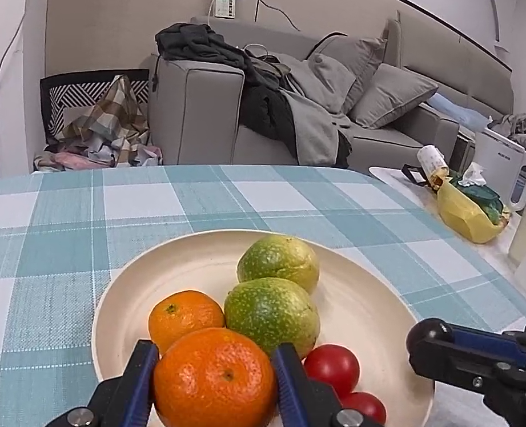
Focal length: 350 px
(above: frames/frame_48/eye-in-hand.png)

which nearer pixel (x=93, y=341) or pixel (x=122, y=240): Pixel (x=93, y=341)
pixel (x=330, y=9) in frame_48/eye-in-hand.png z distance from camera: 183.5cm
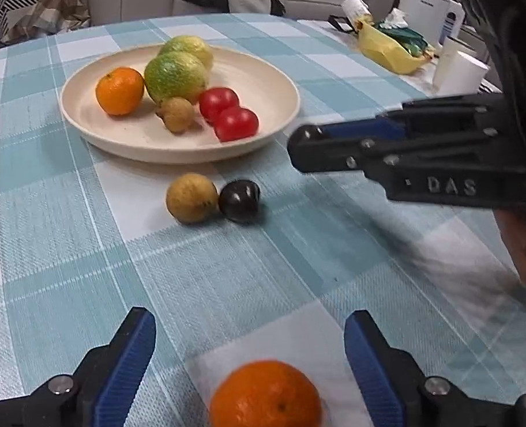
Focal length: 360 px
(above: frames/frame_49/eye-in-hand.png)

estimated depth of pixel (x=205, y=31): 51.6cm
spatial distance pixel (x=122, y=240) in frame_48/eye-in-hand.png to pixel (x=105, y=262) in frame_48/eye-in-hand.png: 3.9cm
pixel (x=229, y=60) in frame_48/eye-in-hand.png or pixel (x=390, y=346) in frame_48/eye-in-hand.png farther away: Pixel (x=229, y=60) in frame_48/eye-in-hand.png
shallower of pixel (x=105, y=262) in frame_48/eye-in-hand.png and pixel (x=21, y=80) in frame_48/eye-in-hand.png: Pixel (x=105, y=262) in frame_48/eye-in-hand.png
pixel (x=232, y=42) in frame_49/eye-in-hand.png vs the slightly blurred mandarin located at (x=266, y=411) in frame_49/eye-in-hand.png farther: Pixel (x=232, y=42) in frame_49/eye-in-hand.png
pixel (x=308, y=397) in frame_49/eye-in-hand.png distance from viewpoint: 13.1cm
